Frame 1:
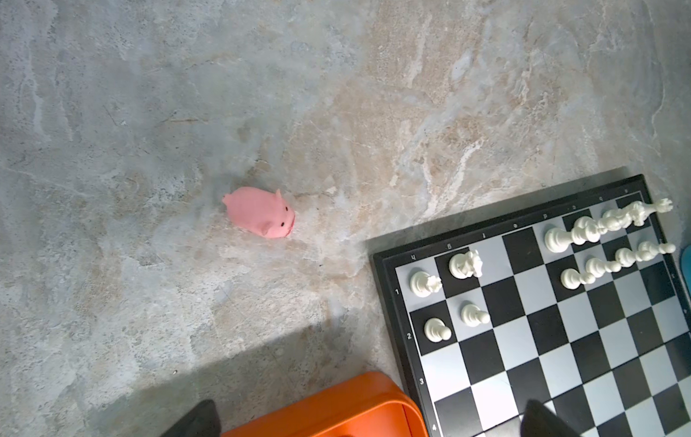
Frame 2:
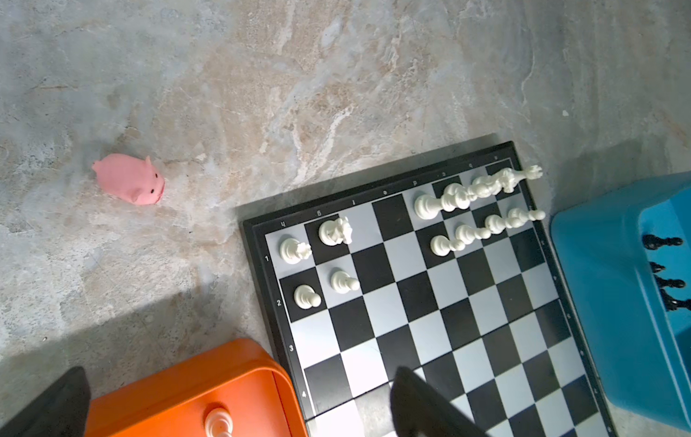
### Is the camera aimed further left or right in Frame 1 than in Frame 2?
left

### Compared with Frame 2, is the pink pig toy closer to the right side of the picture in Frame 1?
yes

